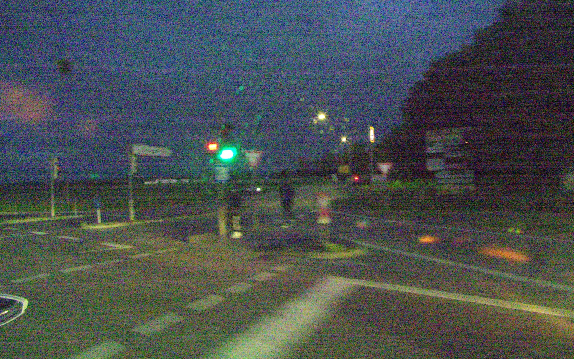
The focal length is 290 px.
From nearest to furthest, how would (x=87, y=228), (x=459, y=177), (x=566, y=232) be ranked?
(x=566, y=232), (x=87, y=228), (x=459, y=177)

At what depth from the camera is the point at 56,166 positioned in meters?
18.8

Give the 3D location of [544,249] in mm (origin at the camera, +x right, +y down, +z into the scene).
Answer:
(6184, 1482, 7048)

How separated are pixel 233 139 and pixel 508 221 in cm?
1074

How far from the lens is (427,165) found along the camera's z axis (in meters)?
25.9

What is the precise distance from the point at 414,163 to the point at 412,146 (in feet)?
9.37

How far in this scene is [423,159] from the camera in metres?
25.0

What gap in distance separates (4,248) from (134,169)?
278 inches

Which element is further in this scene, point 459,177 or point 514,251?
point 459,177

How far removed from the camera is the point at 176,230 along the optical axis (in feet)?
38.7

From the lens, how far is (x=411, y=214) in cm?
1484

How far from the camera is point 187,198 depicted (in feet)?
110

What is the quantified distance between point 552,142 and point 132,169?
74.5 ft

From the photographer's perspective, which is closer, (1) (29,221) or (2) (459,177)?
(1) (29,221)

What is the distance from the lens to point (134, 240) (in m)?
9.57

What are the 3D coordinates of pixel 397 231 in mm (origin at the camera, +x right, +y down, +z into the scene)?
(3872, 1574, 10362)

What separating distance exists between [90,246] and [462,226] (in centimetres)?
1233

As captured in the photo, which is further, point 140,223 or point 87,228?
point 140,223

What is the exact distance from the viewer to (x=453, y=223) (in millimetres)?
11356

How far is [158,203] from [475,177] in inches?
1120

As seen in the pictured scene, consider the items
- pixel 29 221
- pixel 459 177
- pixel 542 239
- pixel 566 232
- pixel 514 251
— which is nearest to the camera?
pixel 514 251

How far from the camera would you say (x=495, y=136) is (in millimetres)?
18594

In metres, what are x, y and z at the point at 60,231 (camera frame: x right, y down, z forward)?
(-9.09, 1.80, 11.74)
